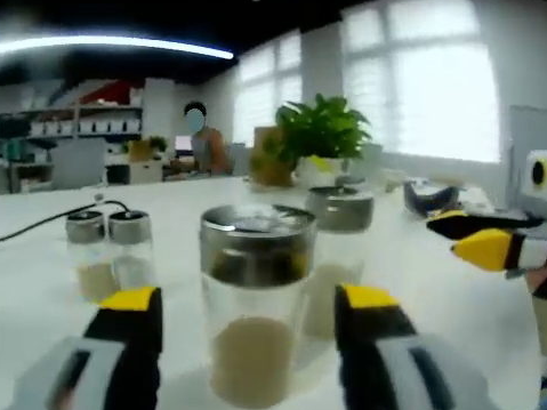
The extra depth of the spot at column 104, row 136 over the seasoning bottle at column 256, row 305 is 3.6 m.
Along the camera's viewing axis, the spot at column 432, row 55 is 1.5 m out.
In the real scene, the steel-capped jar at column 338, row 255 and the spot at column 82, row 95 are separated by 5.5 m, point to point.
The front-to-back separation from the steel-capped jar at column 338, row 255 back to the spot at column 82, row 95 is 3.2 m.
The additional distance from the camera to the spot at column 130, row 149, beyond the spot at column 356, row 34, is 0.3 m.
The depth of the spot at column 328, row 153 is 0.8 m.
A string stretched from the seasoning bottle at column 256, row 305 to the spot at column 432, row 55 would measure 2.5 m.
